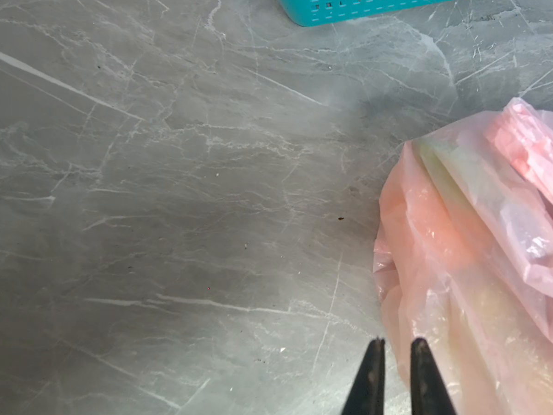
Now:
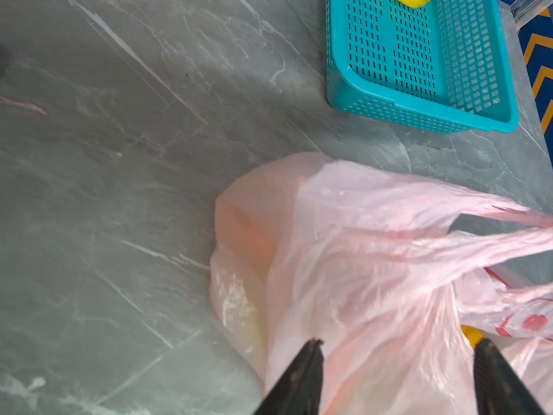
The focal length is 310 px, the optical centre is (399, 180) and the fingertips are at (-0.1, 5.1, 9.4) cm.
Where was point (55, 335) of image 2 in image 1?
out of view
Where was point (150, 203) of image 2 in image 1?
[104, 243]
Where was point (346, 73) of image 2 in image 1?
out of view
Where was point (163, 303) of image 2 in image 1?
[154, 358]
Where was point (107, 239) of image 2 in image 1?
[68, 302]
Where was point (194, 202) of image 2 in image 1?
[154, 224]
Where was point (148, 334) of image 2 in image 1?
[148, 399]
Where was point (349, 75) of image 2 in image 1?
out of view
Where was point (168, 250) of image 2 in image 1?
[141, 293]
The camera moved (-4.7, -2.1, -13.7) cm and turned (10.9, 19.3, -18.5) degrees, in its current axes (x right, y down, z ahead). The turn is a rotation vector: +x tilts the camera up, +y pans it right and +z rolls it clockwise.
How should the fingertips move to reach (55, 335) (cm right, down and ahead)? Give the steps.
In image 1: out of view, so can't triangulate
Estimated depth ≈ 21.3 cm
Right of the camera ≈ -23.7 cm
Down from the camera ≈ 10.0 cm
Offset = (right, down, depth) - fingertips = (-23.7, 10.0, 21.3) - (-0.1, 5.1, 9.4) = (-23.6, 4.9, 11.9) cm
Would closing now pinch that exact spot? no
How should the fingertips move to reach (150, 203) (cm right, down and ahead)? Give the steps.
In image 1: (104, 243)
Lens distortion: small
Corrected for the turn = (104, 243) rotated by (-10.9, -19.3, 18.5) degrees = (-251, 177)
Shift in x = -251 - 150 = -401 px
Pixels from centre = -251 - 399 = -650 px
Depth = (focal length × move right - pixels from centre × move ahead) / shift = (310 × (-4.7) - (-650) × (-13.7)) / (-401) = (-1457 - 8905) / (-401) = -10362 / (-401) = 25.8 cm
Right of the camera = (x - centre x) × depth / focal length = (150 - 399) × 25.8 / 310 = -20.7 cm
Down from the camera = (y - centre y) × depth / focal length = (203 - 180) × 25.8 / 310 = 1.9 cm
Offset = (right, down, depth) - fingertips = (-20.7, 1.9, 25.8) - (-0.1, 5.1, 9.4) = (-20.6, -3.2, 16.4) cm
Would closing now pinch that exact spot? no
